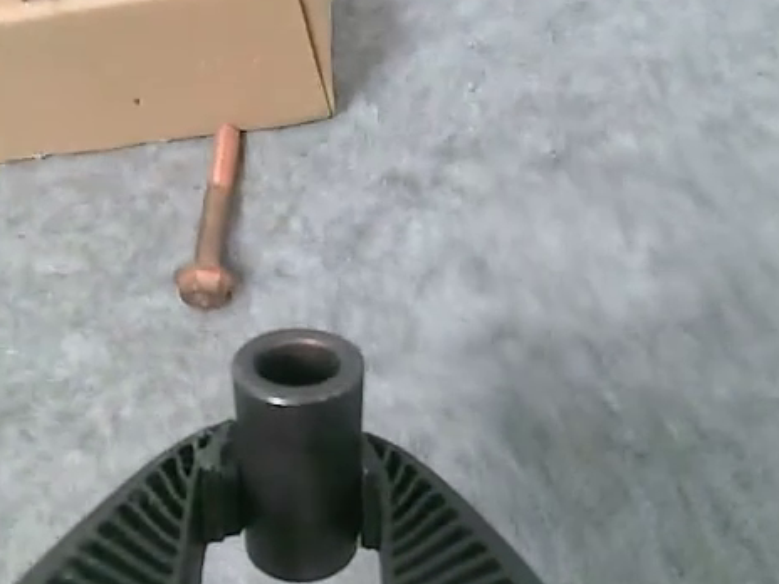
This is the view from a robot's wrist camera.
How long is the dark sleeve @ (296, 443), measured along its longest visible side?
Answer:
4.2 cm.
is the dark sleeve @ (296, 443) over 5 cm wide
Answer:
No.
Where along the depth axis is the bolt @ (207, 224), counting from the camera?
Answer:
26.2 cm.
